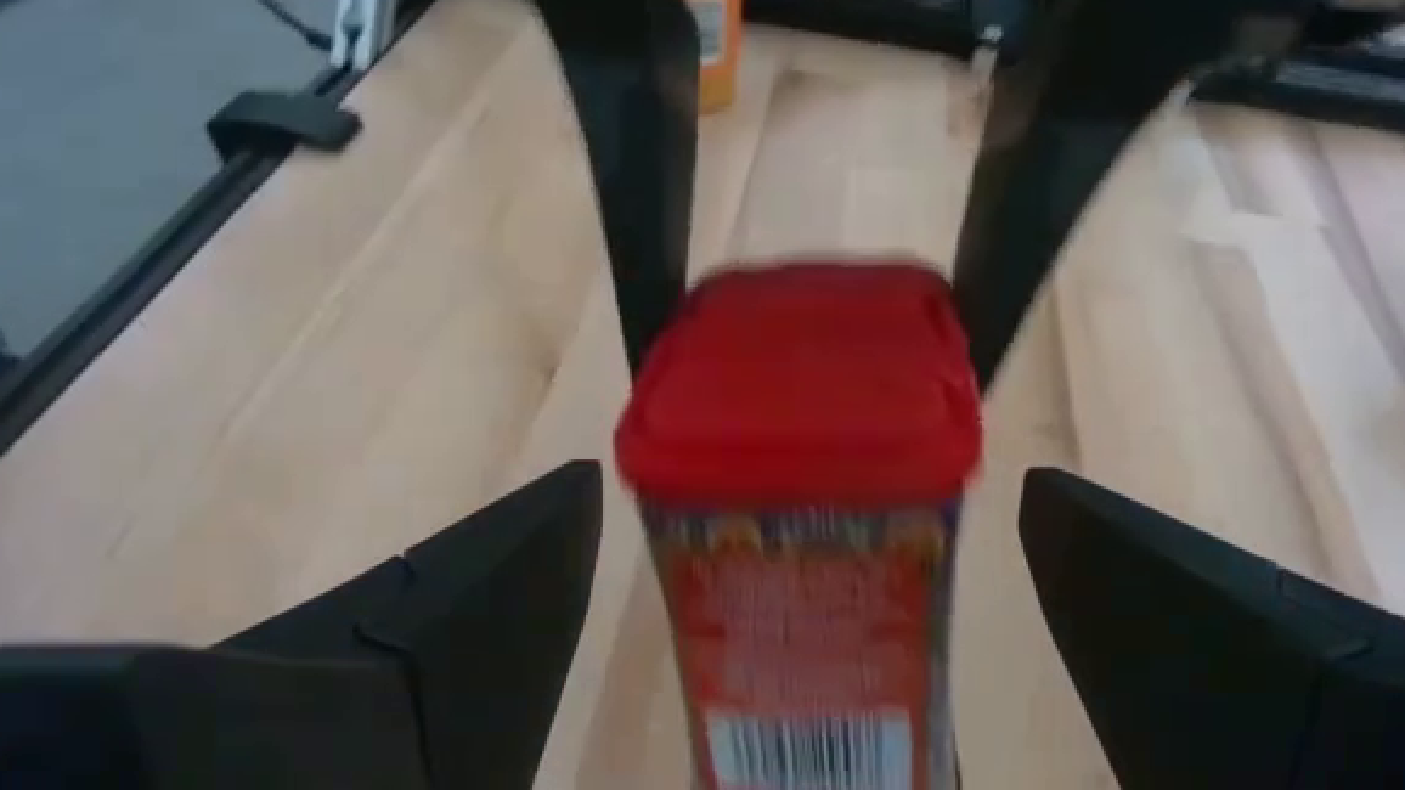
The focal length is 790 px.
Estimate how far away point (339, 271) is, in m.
0.299
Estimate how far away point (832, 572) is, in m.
0.099
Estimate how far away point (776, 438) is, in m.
0.094
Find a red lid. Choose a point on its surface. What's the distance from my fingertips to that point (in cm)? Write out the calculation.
Where the fingertips would meet: pixel (832, 491), depth ≈ 10.9 cm
Red lid: pixel (800, 404), depth ≈ 9.9 cm
Forward = object depth − fingertip depth = 9.9 − 10.9 = -1.0 cm
Right of the fingertips ≈ -0.5 cm
Down from the fingertips ≈ -1.3 cm
Distance = √(forward² + right² + down²) = √((-1.0)² + (-0.5)² + (-1.3)²) = 1.7 cm
